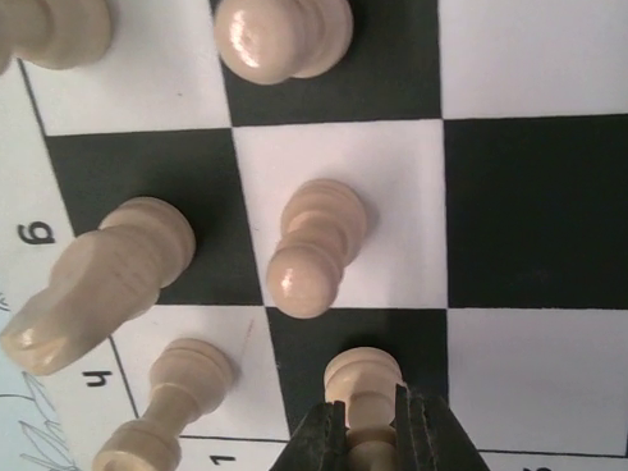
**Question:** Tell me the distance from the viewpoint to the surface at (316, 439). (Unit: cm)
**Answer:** 7.7 cm.

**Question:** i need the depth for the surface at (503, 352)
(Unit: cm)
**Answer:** 10.7 cm.

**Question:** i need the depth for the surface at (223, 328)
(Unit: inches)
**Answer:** 4.7 in.

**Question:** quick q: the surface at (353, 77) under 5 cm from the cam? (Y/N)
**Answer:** N.

